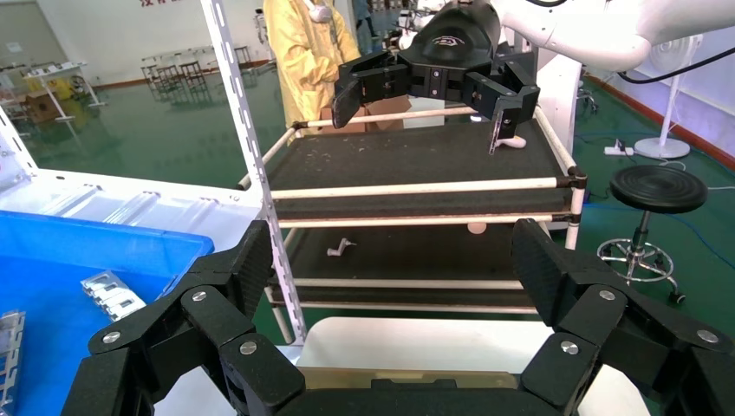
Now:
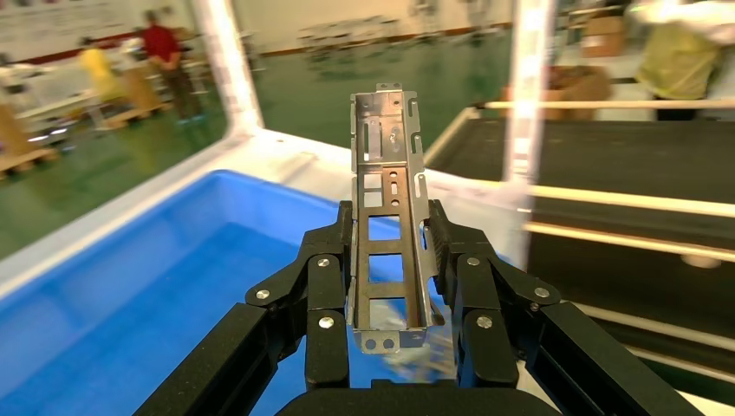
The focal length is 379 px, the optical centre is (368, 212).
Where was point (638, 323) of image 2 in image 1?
[438, 285]
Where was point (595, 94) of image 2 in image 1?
[398, 108]
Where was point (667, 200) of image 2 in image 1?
[427, 185]
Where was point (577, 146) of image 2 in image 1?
[377, 151]
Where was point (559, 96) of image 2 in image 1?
[364, 112]
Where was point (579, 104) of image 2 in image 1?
[378, 117]
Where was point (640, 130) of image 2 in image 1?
[423, 134]
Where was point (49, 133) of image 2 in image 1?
out of view
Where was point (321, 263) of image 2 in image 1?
on the gripper
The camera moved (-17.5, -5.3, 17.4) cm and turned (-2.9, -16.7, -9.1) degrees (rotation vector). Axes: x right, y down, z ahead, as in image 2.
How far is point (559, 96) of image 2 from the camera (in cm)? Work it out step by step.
Same point in image 1: (364, 112)
Lens distortion: small
Corrected for the turn = (364, 112) rotated by (2.9, 16.7, 9.1) degrees = (497, 96)
Disparity in x = 497 - 559 = -62 px
Pixels from centre = 497 - 368 = 129 px
Depth = (focal length × move right - pixels from centre × move ahead) / disparity = (379 × (-17.5) - 129 × 17.4) / (-62) = (-6632.5 - 2244.6) / (-62) = -8877.1 / (-62) = 143.2 cm
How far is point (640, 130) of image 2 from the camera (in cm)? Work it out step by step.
Same point in image 1: (423, 134)
Lens distortion: small
Corrected for the turn = (423, 134) rotated by (2.9, 16.7, 9.1) degrees = (561, 125)
Disparity in x = 561 - 640 = -79 px
Pixels from centre = 561 - 368 = 193 px
Depth = (focal length × move right - pixels from centre × move ahead) / disparity = (379 × (-17.5) - 193 × 17.4) / (-79) = (-6632.5 - 3358.2) / (-79) = -9990.7 / (-79) = 126.5 cm
